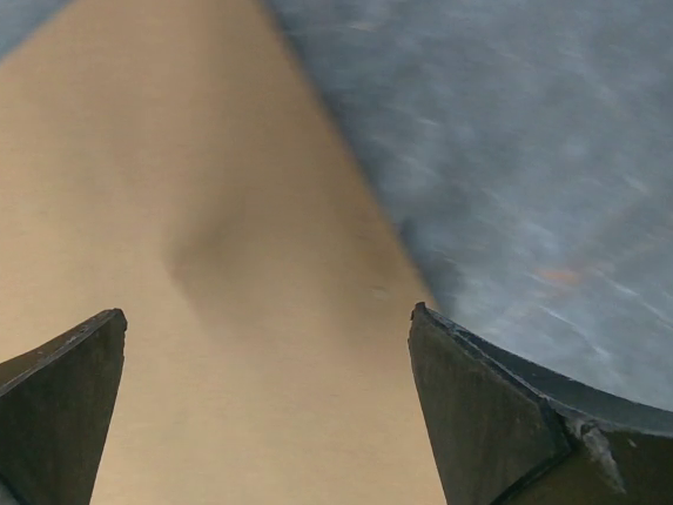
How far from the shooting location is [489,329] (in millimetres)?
177

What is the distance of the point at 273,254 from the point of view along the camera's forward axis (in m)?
0.170

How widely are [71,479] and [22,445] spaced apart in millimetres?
26

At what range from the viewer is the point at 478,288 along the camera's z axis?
0.173m

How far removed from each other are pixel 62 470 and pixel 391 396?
114 millimetres

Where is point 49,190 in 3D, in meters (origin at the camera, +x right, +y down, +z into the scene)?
(-0.100, -0.022, 0.165)

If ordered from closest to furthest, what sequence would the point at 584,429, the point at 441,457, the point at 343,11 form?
the point at 584,429 → the point at 441,457 → the point at 343,11

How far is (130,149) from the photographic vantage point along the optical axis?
0.161 metres

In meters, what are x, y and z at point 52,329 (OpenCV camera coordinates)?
(-0.108, 0.029, 0.180)

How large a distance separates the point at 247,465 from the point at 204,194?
0.107 meters

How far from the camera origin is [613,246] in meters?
0.169

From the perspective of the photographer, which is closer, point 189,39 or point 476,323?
point 189,39

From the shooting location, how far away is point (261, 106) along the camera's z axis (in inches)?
6.18

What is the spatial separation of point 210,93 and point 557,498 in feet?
0.448

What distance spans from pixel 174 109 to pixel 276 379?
10.0 centimetres

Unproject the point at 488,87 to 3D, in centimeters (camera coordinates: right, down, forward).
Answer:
(4.4, -4.8, 15.7)

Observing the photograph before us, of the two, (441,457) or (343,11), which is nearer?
(441,457)

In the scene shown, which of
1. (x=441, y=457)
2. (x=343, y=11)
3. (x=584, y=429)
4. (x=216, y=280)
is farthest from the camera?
(x=216, y=280)

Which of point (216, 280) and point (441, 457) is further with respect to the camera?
point (216, 280)

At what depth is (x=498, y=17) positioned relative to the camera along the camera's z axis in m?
0.152

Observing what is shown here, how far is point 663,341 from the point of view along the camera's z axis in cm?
17.7

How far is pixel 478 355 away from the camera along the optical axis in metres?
0.108

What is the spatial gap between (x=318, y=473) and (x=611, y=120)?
154 millimetres
